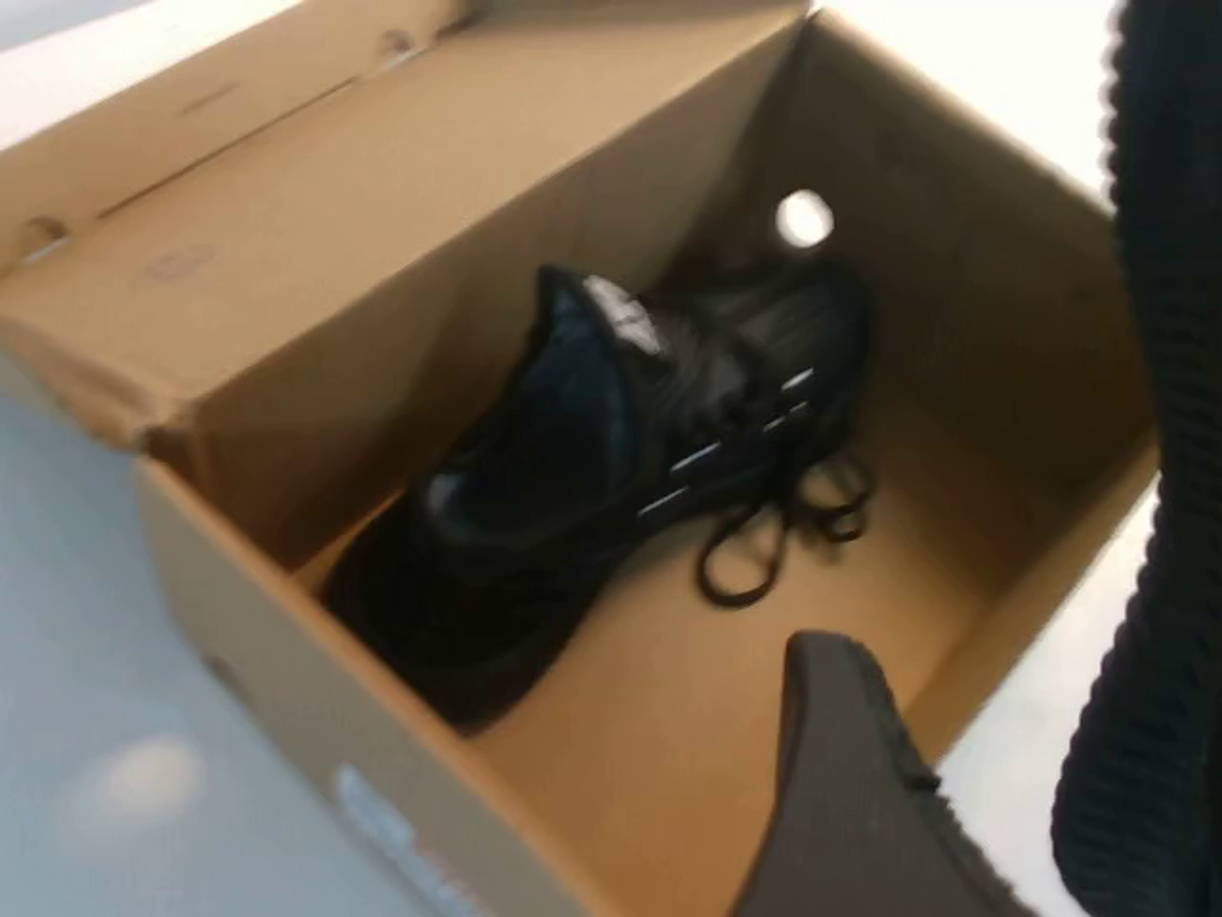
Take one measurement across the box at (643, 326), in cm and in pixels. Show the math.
Physical span ~ 33.9 cm
Edges: (201, 652), (950, 101)
Span in the image = sqrt((950 - 201)**2 + (652 - 101)**2) = 930 px
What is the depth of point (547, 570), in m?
0.380
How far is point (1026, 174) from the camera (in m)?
0.440
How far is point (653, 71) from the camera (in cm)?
45.5
